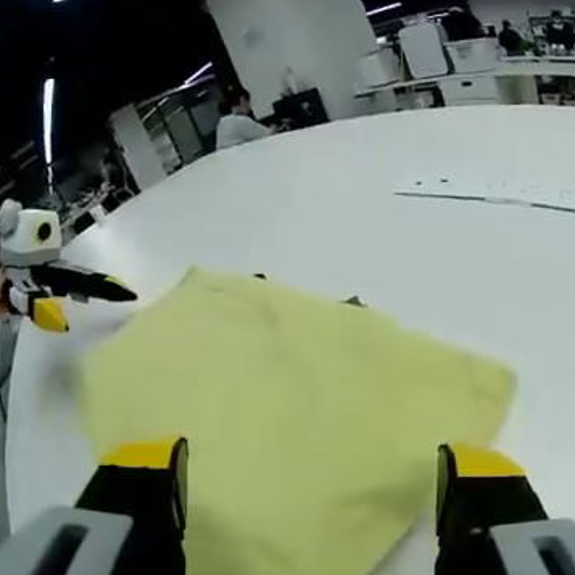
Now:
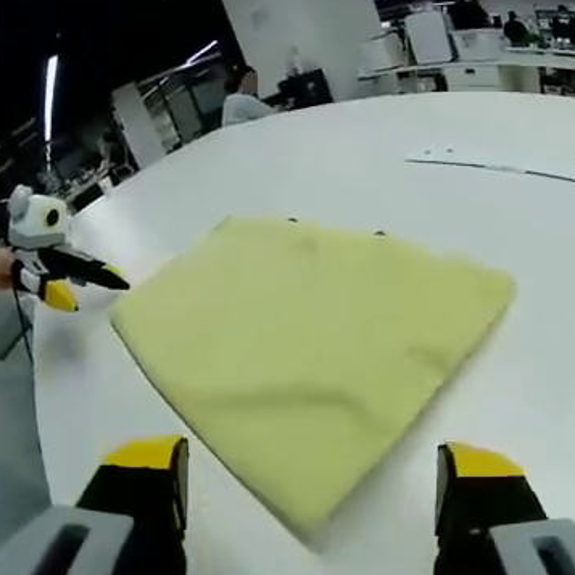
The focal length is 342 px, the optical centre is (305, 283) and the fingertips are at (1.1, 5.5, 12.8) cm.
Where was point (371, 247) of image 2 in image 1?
[343, 320]
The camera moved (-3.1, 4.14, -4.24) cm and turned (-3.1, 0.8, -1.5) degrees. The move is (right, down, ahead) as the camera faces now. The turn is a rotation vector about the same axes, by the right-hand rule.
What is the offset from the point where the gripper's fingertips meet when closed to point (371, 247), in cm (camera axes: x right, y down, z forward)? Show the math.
In image 1: (343, 320)
Lens distortion: small
Without the rotation = (343, 320) rotated by (3.1, -0.8, 1.5) degrees = (337, 302)
Shift in y = 302 - 247 = 55 px
Pixels from centre = 302 - 283 = 19 px
Depth = (focal length * move down - pixels from centre * move ahead) / shift = (342 * 4.14 - 19 * (-4.24)) / 55 = (1415.88 - (-80.56)) / 55 = 1496.44 / 55 = 27.2 cm
Right of the camera = (x - centre x) * depth / focal length = (371 - 305) * 27.2 / 342 = 5.2 cm
Down from the camera = (y - centre y) * depth / focal length = (247 - 283) * 27.2 / 342 = -2.9 cm
From the fingertips = (right, down, depth) - fingertips = (5.2, -2.9, 27.2) - (1.1, 5.5, 12.8) = (4.1, -8.4, 14.4) cm
Would the fingertips close on that exact spot? no
